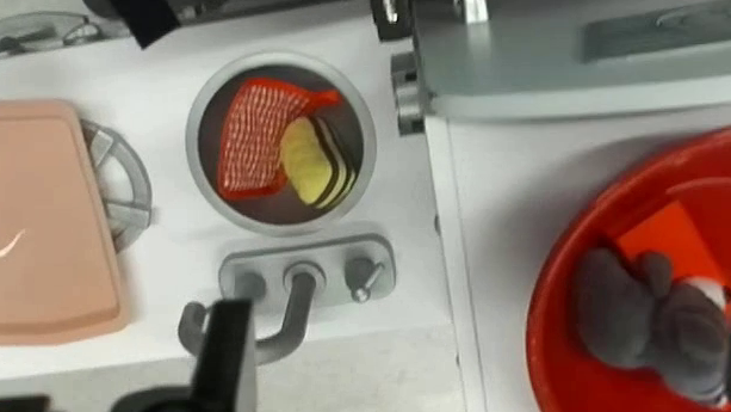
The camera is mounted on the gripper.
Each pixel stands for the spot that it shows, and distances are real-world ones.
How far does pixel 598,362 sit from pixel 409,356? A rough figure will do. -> 955 mm
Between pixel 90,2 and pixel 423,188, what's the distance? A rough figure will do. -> 357 mm
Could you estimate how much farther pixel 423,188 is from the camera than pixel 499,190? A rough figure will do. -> 393 mm
